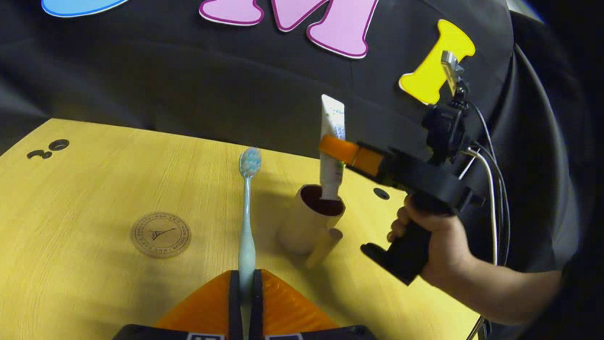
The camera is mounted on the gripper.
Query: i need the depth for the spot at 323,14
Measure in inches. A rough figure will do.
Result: The depth is 15 inches.
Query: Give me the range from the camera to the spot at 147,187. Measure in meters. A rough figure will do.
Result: Estimated at 0.33 meters.
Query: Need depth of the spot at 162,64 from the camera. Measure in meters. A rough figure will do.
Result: About 0.35 meters.
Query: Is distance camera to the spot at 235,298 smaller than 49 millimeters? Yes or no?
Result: No
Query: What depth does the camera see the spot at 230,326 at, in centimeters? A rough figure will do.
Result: About 7 centimeters from the camera.
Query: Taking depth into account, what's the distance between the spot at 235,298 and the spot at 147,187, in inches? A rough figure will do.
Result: The distance is about 13 inches.
